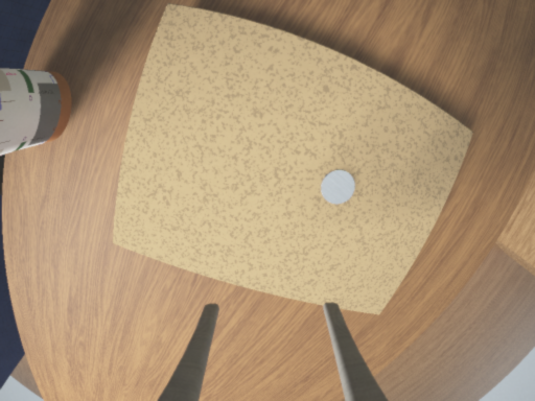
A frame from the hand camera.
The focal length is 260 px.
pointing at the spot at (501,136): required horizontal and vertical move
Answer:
right by 24.3 cm and up by 9.1 cm
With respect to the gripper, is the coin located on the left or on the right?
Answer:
right
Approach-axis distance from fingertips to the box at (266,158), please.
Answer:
7.1 cm
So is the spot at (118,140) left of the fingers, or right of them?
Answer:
left
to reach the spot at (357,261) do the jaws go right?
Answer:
yes
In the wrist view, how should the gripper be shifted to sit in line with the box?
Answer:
left by 0.3 cm and up by 6.0 cm
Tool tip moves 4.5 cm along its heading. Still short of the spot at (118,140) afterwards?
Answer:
yes
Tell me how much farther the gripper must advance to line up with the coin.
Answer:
7.0 cm
